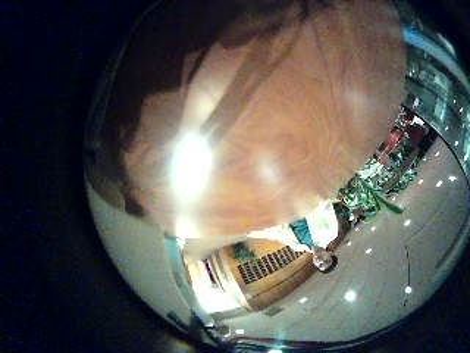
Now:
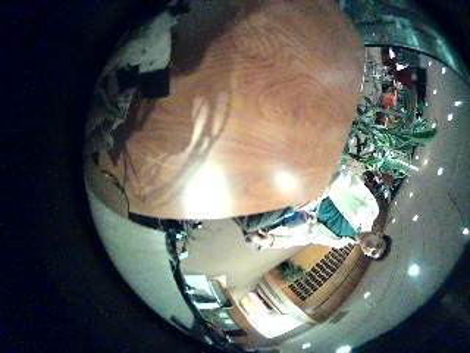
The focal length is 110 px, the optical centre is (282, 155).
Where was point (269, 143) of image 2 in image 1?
[295, 205]
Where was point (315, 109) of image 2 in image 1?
[327, 187]
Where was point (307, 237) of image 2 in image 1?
[275, 234]
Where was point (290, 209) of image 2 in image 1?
hidden
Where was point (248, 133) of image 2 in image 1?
[290, 205]
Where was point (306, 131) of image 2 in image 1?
[316, 197]
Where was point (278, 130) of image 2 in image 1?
[303, 200]
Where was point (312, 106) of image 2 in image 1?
[327, 186]
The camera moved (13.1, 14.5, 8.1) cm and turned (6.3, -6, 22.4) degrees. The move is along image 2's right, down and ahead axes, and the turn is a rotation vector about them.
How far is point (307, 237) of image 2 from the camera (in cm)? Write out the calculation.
Match in image 1: (275, 234)
Lens distortion: too large to triangulate
Depth ≈ 64.2 cm
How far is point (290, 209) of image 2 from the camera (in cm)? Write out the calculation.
Match in image 1: hidden, so can't triangulate
Depth ≈ 55.4 cm
